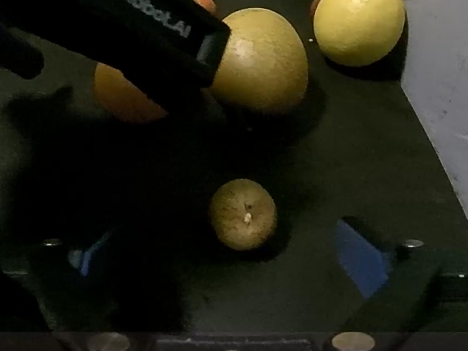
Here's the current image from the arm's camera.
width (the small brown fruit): 1.0 in.
